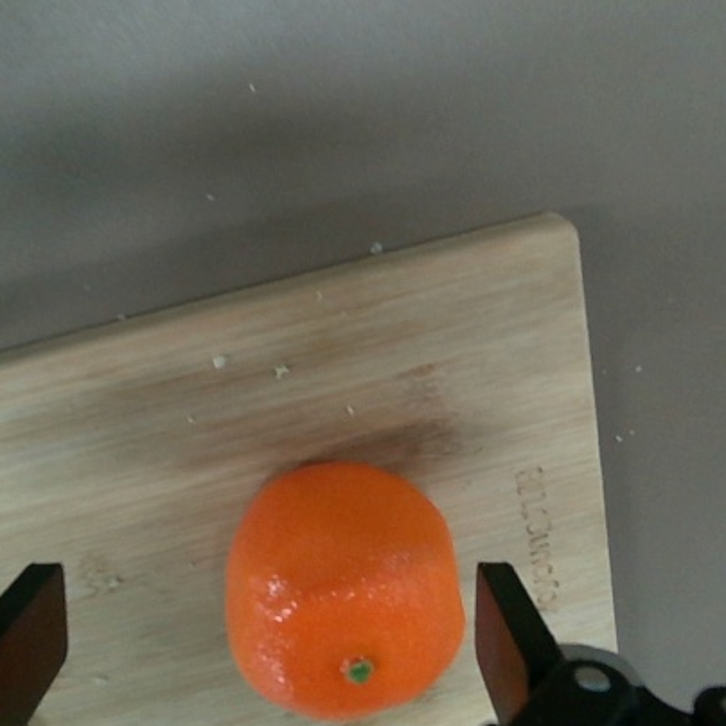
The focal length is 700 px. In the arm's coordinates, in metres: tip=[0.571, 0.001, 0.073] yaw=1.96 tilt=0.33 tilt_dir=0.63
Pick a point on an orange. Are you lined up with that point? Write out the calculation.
Orange: at (344, 602)
Going straight down, the gripper lands at: (267, 430)
Offset right in the picture: about 0.018 m
Offset up in the picture: about -0.019 m
Picture right, in the arm's axes = (cos(yaw), sin(yaw)) = (cos(1.96), sin(1.96)) = (-0.379, 0.925)
Picture up, in the arm's axes = (-sin(yaw), cos(yaw)) = (-0.925, -0.379)
Move = offset right * picture right + offset up * picture up = 0.018 * (-0.379, 0.925) + (-0.019) * (-0.925, -0.379) = (0.011, 0.024) m
Target = tip + move = (0.571, 0.001) + (0.011, 0.024) = (0.582, 0.025) m
Length of the move = sqrt(0.011^2 + 0.024^2) = 0.026 m
Lined up (within 0.02 m)? 0.026 >= 0.02, so no
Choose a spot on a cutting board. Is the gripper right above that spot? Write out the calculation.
Cutting board: at (108, 451)
Going straight down, the gripper lands at: (267, 430)
Offset right in the picture: about -0.051 m
Offset up in the picture: about -0.003 m
Picture right, in the arm's axes = (cos(yaw), sin(yaw)) = (cos(1.96), sin(1.96)) = (-0.379, 0.925)
Picture up, in the arm's axes = (-sin(yaw), cos(yaw)) = (-0.925, -0.379)
Move = offset right * picture right + offset up * picture up = -0.051 * (-0.379, 0.925) + (-0.003) * (-0.925, -0.379) = (0.022, -0.046) m
Target = tip + move = (0.571, 0.001) + (0.022, -0.046) = (0.593, -0.045) m
Length of the move = sqrt(0.022^2 + (-0.046)^2) = 0.051 m
Lined up (within 0.02 m)? 0.051 >= 0.02, so no
